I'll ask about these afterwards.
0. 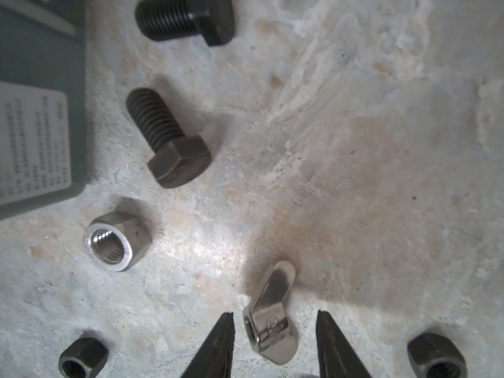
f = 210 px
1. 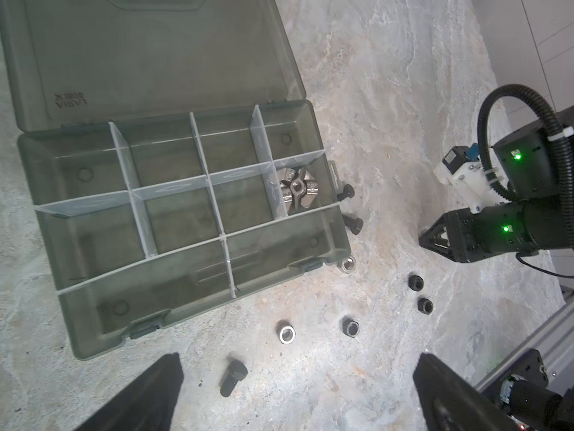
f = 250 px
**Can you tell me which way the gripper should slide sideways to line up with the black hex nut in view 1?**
right

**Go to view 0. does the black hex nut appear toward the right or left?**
left

